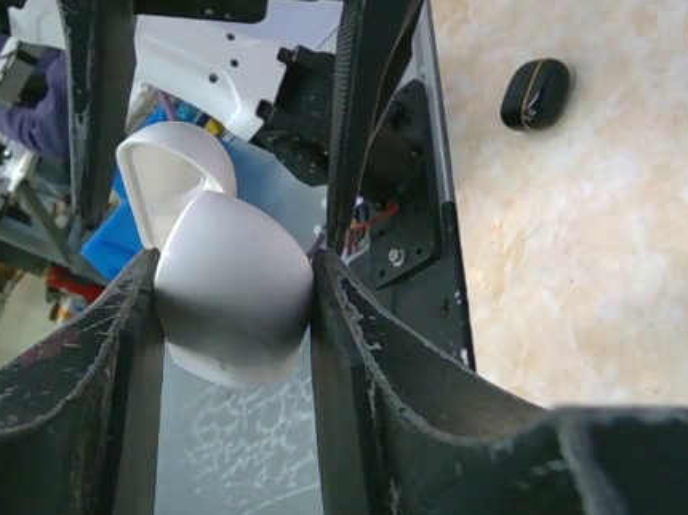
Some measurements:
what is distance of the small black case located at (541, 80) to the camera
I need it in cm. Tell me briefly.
The depth of the small black case located at (541, 80) is 47.1 cm.
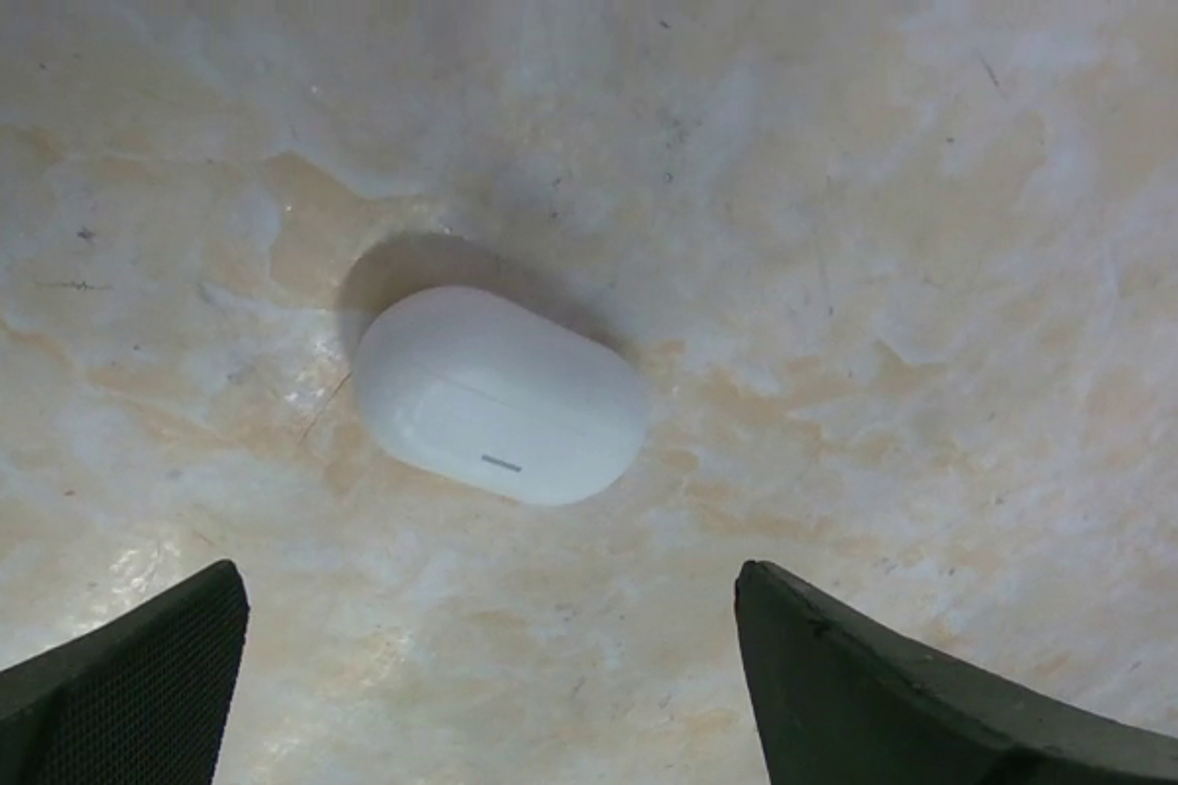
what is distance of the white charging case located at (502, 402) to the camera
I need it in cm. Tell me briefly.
The depth of the white charging case located at (502, 402) is 16.6 cm.
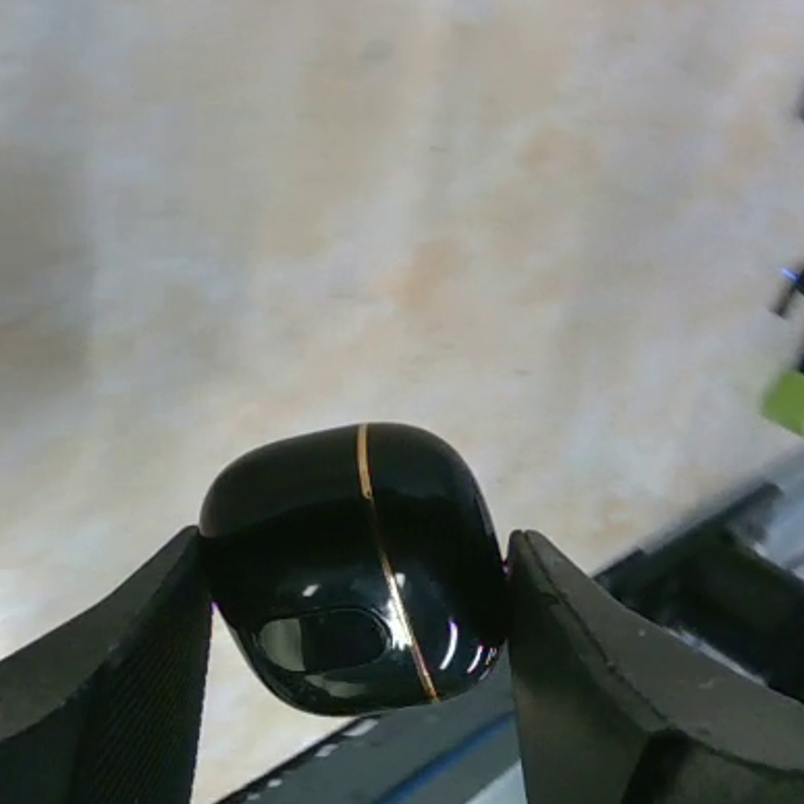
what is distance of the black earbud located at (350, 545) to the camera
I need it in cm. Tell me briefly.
The depth of the black earbud located at (350, 545) is 12.5 cm.
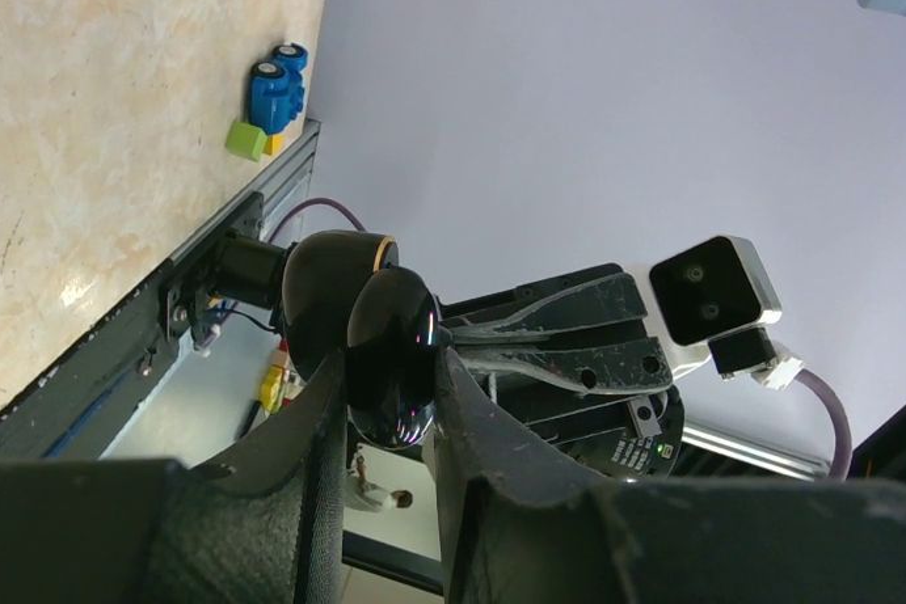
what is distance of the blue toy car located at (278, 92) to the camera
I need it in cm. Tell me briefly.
The depth of the blue toy car located at (278, 92) is 50.1 cm.
